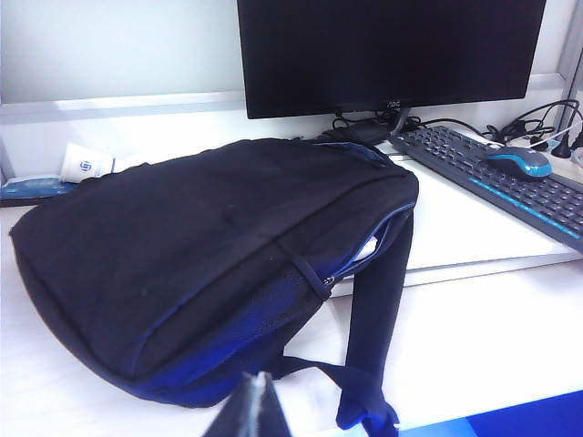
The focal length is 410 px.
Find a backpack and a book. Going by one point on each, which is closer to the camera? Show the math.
Backpack: pixel (201, 247), depth ≈ 39.2 cm
Book: pixel (366, 248), depth ≈ 44.9 cm
Comparison: 39.2 < 44.9
Closer: backpack
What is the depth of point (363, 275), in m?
0.482
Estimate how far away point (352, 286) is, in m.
0.513
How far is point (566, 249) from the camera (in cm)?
53.0
